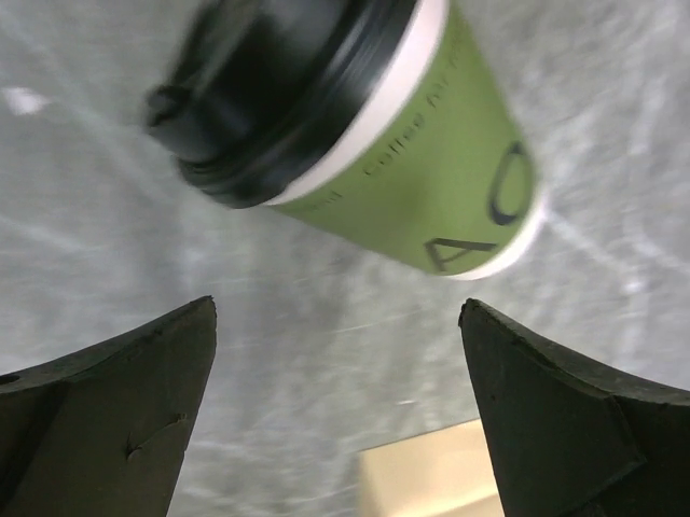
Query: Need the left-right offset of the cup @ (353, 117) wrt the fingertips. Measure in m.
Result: 0.005 metres to the right
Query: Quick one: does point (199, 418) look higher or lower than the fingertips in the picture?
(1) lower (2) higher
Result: 1
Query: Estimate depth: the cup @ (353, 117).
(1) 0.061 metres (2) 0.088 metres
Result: 2
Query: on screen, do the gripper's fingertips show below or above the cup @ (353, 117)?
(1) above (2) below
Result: 2
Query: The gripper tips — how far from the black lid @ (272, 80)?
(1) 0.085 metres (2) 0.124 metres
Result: 1
